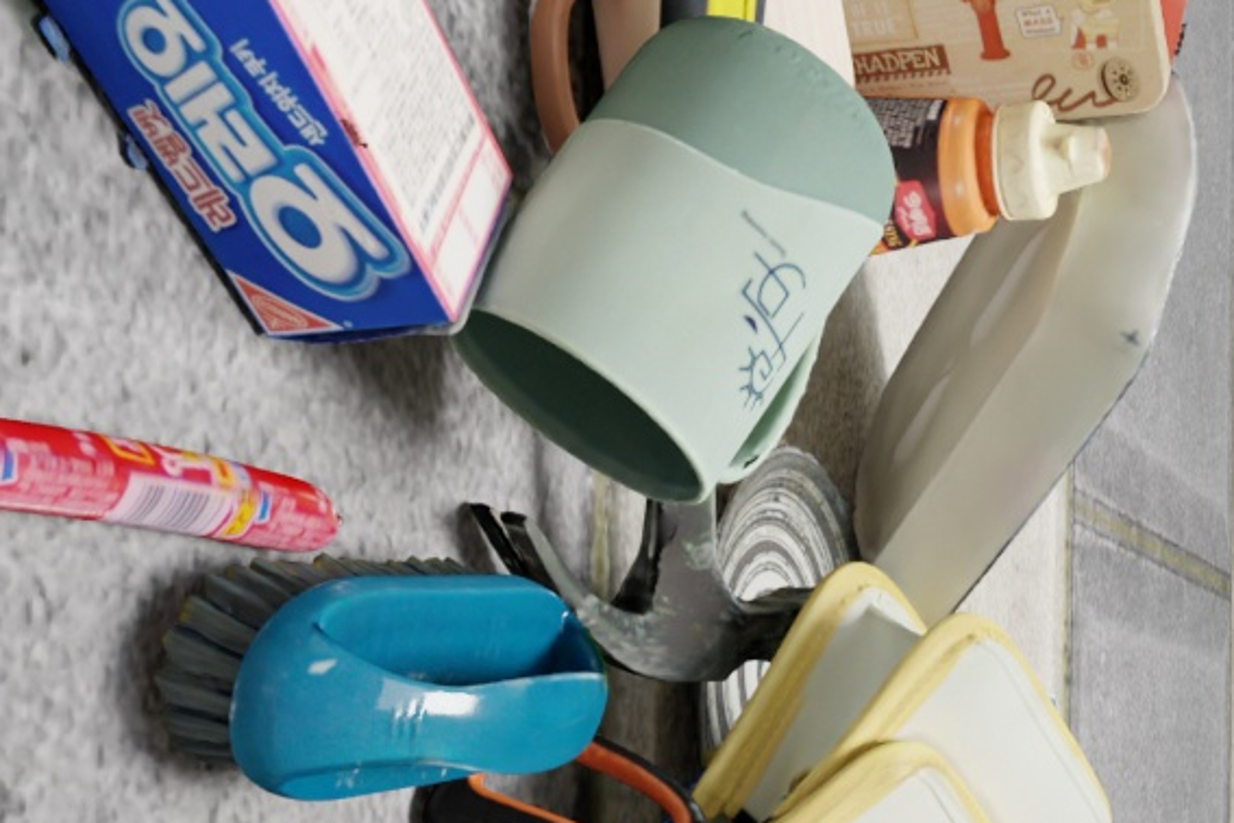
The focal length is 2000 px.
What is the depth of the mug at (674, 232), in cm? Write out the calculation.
Endpoints: (801, 43), (587, 467)
Actual size ≈ 12.8 cm
Size in pixels = √((801 - 587)² + (467 - 43)²) = 475 px
Distance = focal length · actual size / size in pixels = 2000 · 12.8 / 475 = 53.9 cm
